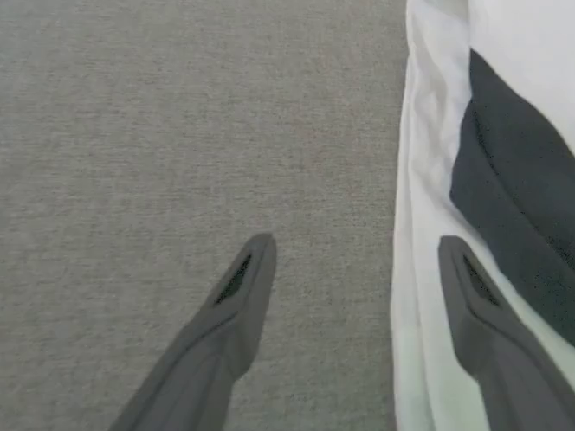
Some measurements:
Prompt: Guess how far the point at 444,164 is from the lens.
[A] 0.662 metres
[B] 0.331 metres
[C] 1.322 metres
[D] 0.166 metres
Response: D

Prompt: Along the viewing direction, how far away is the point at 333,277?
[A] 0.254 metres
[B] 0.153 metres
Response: B

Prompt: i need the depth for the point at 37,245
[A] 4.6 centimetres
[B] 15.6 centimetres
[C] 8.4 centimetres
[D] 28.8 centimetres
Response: B

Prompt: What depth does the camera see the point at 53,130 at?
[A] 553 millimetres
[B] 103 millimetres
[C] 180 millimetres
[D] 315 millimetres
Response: C

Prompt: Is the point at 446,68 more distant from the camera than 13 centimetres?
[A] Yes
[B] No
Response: A

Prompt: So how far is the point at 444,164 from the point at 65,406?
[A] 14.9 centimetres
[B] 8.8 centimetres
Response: A

